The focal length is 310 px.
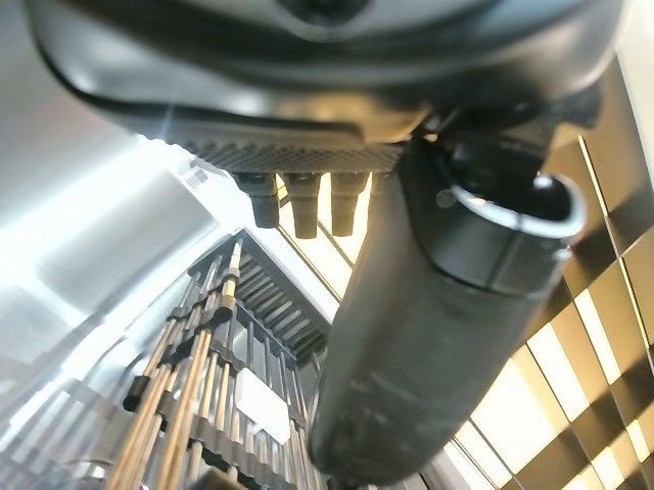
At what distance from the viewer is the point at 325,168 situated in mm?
82

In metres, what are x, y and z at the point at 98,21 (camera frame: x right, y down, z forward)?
(-0.034, -0.033, 0.044)

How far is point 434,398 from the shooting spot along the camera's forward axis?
63 millimetres

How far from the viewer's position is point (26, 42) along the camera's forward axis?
0.932 feet

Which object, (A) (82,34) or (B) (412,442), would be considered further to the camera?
(B) (412,442)

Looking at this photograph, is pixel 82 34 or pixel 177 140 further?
pixel 177 140

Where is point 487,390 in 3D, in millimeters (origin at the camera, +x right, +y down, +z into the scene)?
(31, 28, 65)

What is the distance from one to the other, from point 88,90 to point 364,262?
2.38 inches

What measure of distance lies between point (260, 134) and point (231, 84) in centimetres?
1.5

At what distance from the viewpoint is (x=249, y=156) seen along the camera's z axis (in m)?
0.080

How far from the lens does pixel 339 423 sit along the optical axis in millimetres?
73

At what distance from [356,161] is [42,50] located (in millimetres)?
60

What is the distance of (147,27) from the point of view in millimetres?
44

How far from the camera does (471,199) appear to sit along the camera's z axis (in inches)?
1.96

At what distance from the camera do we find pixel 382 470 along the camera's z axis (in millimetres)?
76

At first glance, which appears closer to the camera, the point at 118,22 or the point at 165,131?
the point at 118,22

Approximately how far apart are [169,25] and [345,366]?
0.068 meters

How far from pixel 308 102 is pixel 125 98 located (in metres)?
0.035

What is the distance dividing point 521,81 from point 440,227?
0.084ft

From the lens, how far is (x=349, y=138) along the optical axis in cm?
6.6

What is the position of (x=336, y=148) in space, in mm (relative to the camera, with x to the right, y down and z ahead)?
(-1, -25, 71)
